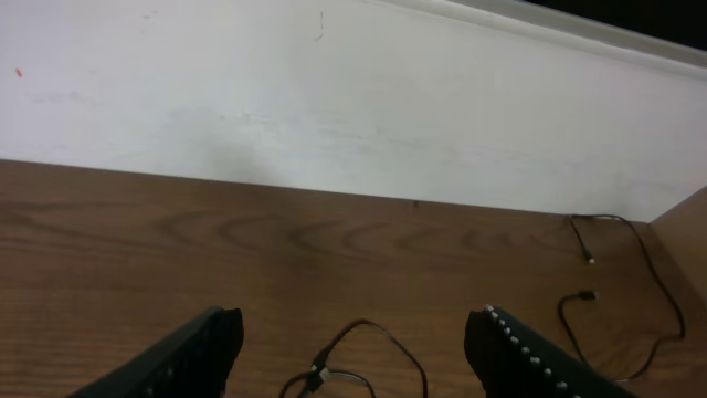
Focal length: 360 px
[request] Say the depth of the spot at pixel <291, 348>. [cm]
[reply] 49.0 centimeters
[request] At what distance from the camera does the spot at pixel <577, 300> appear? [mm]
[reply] 678 millimeters
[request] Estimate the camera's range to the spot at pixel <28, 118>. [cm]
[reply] 50.1 centimeters
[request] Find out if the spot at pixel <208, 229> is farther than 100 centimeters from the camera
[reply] No
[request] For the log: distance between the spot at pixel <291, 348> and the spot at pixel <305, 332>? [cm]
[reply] 3.0 centimeters
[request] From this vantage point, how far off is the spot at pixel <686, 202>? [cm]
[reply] 83.4 centimeters
